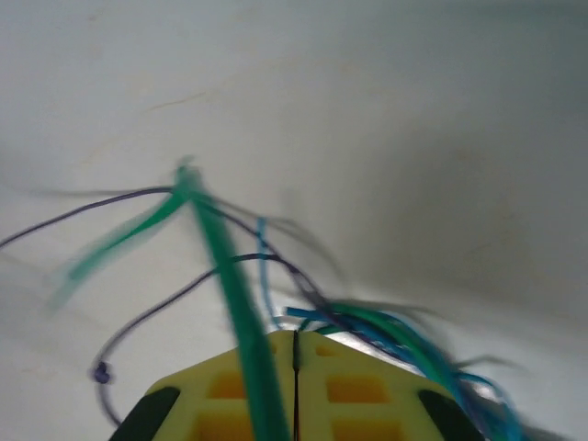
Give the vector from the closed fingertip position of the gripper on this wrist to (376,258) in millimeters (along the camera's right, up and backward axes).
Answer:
(27, 21, -26)

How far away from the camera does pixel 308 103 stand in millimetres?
120

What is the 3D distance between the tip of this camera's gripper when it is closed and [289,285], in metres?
0.039

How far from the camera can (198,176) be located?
0.137 meters

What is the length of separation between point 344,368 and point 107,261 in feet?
0.418

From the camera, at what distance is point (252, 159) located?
0.423 feet

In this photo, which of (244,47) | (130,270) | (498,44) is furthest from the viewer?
(130,270)

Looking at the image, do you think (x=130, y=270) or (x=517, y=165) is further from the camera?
(x=130, y=270)

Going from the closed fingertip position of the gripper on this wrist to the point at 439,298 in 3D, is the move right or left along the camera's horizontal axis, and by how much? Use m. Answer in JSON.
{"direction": "right", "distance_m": 0.046}

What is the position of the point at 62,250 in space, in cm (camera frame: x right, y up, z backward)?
(-10.7, -1.4, -16.7)

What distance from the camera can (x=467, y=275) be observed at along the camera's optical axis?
111 millimetres

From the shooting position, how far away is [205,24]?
127 mm

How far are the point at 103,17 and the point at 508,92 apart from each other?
14.8cm

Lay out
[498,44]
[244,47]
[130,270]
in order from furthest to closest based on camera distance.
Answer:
[130,270]
[244,47]
[498,44]

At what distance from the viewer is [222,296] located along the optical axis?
0.142 metres

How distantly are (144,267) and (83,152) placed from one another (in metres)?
0.057

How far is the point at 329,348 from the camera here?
8.0 centimetres

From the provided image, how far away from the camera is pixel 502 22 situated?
0.324 ft

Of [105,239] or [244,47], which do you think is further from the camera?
[105,239]

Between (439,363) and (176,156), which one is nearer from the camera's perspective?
(439,363)

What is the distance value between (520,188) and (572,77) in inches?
1.24

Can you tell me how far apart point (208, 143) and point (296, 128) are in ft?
0.114

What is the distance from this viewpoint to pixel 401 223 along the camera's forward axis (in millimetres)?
116

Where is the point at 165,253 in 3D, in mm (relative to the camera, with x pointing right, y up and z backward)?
(-52, -13, -147)

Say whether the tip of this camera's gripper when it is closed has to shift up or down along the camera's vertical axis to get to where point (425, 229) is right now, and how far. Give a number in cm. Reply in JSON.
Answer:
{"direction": "up", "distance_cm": 3.1}

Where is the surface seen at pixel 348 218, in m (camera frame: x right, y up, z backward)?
(0.019, 0.001, -0.121)

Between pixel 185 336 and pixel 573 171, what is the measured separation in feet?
0.482
